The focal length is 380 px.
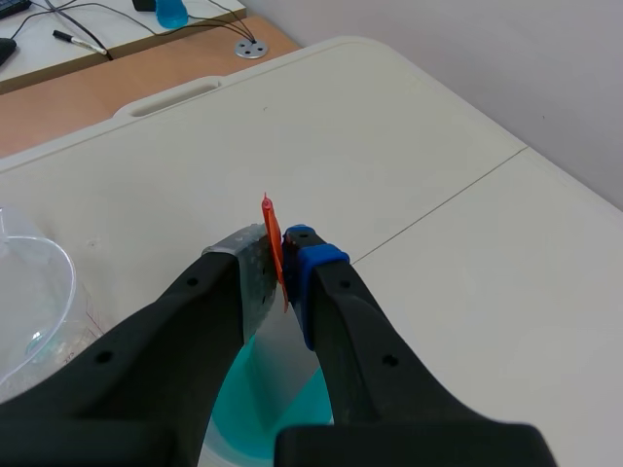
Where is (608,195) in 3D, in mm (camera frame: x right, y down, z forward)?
(376, -47, 485)

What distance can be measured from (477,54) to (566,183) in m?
0.262

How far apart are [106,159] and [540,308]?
0.394 meters

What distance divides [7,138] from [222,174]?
0.532 meters

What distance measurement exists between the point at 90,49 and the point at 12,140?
260 millimetres

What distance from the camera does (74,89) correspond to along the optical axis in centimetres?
71.4

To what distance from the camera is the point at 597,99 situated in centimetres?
44.3

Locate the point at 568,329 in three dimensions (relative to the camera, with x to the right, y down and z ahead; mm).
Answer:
(190, 75, 286)

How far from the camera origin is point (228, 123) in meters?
0.385

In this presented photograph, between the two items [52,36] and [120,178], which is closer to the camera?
[120,178]

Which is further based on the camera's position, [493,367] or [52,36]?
[52,36]

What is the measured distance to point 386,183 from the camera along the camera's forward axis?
1.165 ft

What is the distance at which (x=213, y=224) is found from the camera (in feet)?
1.050

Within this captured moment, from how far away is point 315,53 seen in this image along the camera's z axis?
1.504 ft

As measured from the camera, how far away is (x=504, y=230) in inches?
13.11

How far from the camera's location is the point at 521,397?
25.7 cm

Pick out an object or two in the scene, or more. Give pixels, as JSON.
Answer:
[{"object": "blue solution", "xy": [261, 399]}, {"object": "thin orange handle", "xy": [274, 248]}, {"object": "plate", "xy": [245, 413]}]

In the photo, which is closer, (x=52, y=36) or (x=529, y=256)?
(x=529, y=256)
